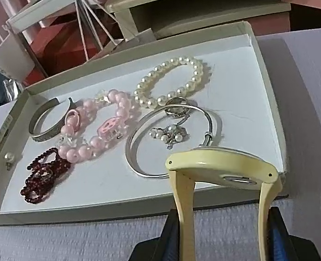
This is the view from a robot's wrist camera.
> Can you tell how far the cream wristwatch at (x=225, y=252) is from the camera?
15.0 centimeters
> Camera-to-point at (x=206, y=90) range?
25.2 centimeters
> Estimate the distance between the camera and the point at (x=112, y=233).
18.9 centimeters
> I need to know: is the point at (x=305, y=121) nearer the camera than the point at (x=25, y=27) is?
Yes
